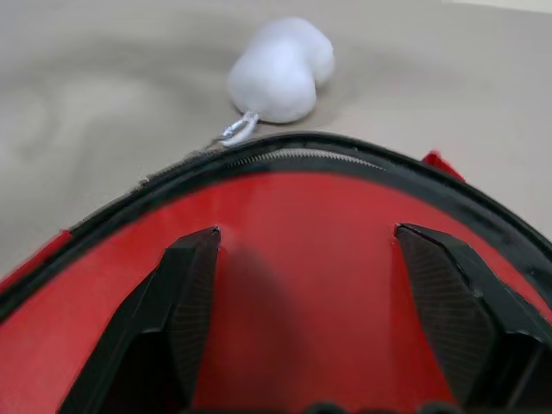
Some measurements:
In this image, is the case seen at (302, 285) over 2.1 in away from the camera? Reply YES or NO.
YES

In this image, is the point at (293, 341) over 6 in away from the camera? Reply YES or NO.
NO

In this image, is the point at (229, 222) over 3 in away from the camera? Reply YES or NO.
YES

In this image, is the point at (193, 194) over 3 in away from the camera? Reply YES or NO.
YES

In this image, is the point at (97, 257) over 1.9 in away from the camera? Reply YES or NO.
YES

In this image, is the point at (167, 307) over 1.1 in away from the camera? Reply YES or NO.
YES

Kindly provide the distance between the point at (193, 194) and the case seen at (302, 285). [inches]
2.0

